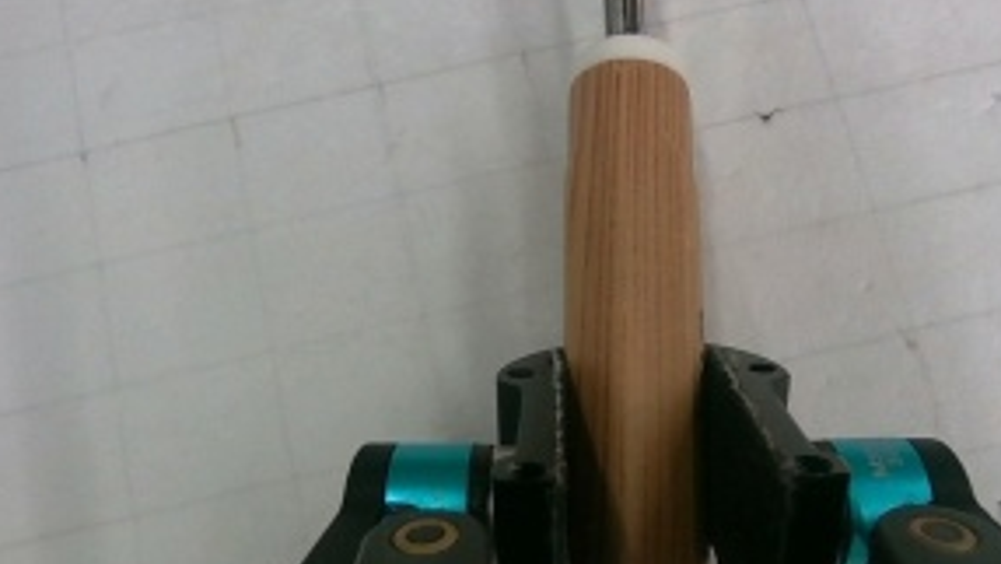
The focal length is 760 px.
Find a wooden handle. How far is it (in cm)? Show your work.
Location: (631, 183)
Edge pixels: (577, 433), (696, 431)
Size in the image = sqrt((696 - 577)^2 + (433 - 431)^2) = 119 px
Physical size ≈ 1.4 cm
Depth = focal length * physical size / size in the image = 760 * 1.4 / 119 = 8.9 cm
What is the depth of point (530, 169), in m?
0.12
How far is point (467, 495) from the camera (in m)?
0.07
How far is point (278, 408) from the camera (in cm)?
10.9
